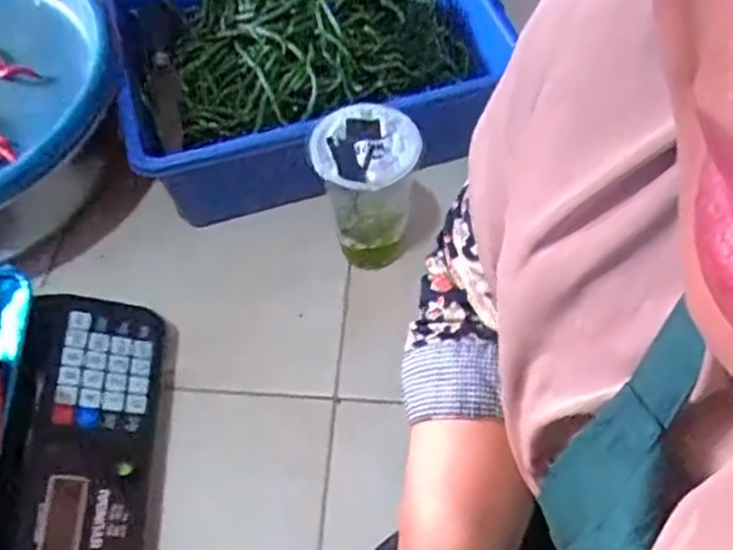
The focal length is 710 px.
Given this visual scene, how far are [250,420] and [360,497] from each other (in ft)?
0.390

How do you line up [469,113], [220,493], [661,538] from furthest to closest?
[469,113] > [220,493] > [661,538]

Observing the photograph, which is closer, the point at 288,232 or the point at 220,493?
the point at 220,493

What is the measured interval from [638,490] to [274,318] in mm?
475

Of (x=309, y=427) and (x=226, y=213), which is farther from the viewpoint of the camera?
(x=226, y=213)

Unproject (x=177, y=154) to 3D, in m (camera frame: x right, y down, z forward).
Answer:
(-0.163, -0.104, 0.613)

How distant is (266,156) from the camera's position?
65.3cm

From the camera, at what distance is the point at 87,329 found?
586 mm

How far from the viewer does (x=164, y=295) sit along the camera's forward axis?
0.699 m

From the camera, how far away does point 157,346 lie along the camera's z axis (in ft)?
2.025

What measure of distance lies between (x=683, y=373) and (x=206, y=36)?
2.198 ft

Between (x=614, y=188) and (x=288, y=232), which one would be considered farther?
(x=288, y=232)

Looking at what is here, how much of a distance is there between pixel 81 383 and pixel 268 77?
0.338 metres

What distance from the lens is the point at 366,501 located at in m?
0.629

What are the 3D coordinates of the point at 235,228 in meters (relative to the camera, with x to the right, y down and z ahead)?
(-0.134, -0.048, 0.729)

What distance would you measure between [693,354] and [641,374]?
0.025m

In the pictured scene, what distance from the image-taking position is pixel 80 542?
20.20 inches

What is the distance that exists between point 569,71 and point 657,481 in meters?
0.143

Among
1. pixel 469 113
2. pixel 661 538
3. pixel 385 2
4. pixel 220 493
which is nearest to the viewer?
pixel 661 538

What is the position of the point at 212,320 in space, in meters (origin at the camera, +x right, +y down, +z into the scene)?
(-0.152, 0.045, 0.703)

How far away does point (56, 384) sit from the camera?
56.0 centimetres

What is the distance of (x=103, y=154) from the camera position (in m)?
0.655

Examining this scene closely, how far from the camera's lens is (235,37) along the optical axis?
732 mm
